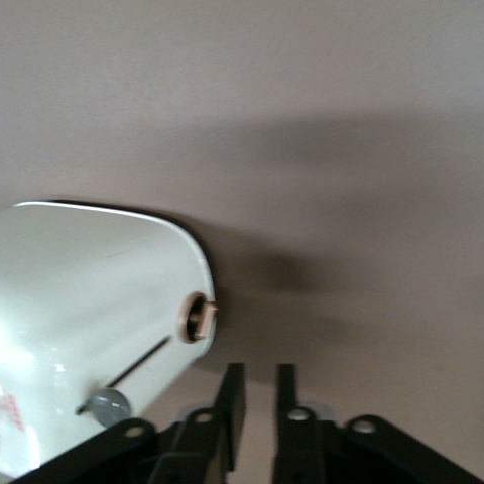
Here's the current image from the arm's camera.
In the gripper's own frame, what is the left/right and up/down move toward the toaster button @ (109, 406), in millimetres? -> 83 mm left and 37 mm down.
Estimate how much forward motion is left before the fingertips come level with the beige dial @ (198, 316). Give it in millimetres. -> About 134 mm.
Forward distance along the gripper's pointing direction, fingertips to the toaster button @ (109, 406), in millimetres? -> About 39 mm.
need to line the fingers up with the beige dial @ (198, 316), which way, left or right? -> Left.
